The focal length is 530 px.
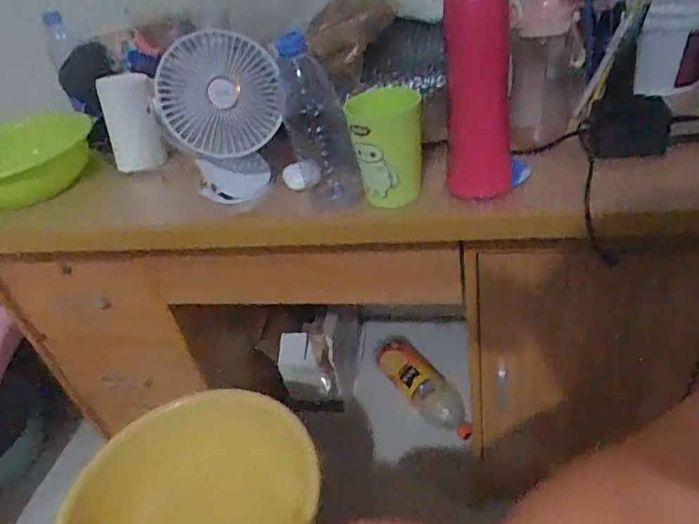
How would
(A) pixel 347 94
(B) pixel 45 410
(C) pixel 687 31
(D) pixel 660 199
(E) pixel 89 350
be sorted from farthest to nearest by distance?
(B) pixel 45 410 > (E) pixel 89 350 > (C) pixel 687 31 > (A) pixel 347 94 > (D) pixel 660 199

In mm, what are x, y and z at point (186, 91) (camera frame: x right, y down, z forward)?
(-185, -193, 606)

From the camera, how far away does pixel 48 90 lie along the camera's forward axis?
0.850 meters

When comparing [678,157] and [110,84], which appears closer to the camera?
[678,157]

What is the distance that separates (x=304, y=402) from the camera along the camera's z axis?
4.091 feet

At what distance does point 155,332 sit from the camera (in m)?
0.948

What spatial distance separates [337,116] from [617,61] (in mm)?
476

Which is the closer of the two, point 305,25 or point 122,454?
point 305,25

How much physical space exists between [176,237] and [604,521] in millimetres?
560

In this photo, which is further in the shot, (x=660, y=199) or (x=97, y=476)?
(x=97, y=476)

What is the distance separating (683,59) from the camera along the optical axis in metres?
0.826

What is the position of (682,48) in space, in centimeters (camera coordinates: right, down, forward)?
(51.2, -32.8, 82.1)

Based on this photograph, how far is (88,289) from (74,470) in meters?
0.467

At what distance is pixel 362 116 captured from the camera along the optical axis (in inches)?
27.75

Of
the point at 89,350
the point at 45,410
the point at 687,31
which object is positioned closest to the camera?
the point at 687,31

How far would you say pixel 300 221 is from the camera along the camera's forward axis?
0.675 meters

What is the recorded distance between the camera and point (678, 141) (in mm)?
649

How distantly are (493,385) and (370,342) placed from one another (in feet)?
1.812

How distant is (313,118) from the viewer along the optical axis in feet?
1.962

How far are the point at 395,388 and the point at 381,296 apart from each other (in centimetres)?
68.1

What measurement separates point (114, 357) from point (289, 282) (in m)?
0.442

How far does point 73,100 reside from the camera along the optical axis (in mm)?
851

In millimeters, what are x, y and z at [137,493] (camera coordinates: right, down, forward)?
(-347, 379, 873)
